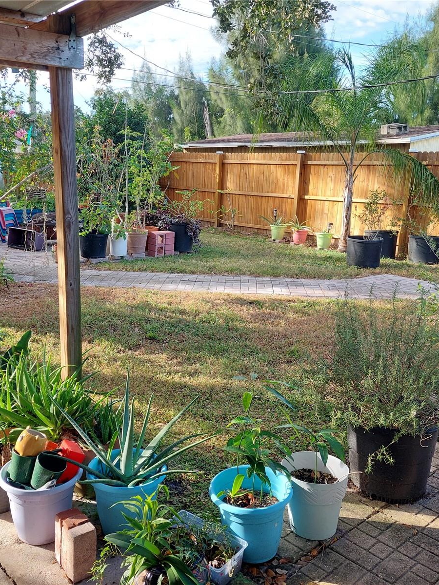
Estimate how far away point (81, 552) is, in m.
2.13
